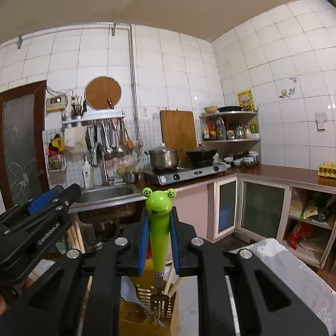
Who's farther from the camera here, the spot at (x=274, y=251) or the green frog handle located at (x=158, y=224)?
spot at (x=274, y=251)
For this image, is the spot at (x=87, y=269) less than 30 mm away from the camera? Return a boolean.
False
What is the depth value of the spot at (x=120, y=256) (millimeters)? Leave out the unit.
69
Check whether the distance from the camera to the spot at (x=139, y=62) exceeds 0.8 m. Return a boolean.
True
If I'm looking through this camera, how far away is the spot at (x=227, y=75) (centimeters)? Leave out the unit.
190.6
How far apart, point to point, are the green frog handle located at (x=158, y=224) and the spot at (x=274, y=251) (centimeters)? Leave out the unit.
42.5
